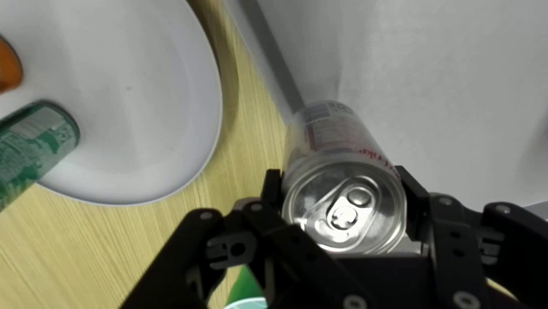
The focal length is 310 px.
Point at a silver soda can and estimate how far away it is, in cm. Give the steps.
Position in the image: (343, 191)
Opposite edges: (283, 177), (399, 177)
Apparent span = 399 - 283 = 116 px
Actual span: about 5.1 cm
Distance from the camera = focal length * actual span / apparent span = 310 * 5.1 / 116 = 13.6 cm
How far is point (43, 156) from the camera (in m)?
0.263
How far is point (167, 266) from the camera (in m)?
0.089
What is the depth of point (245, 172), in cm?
32.2
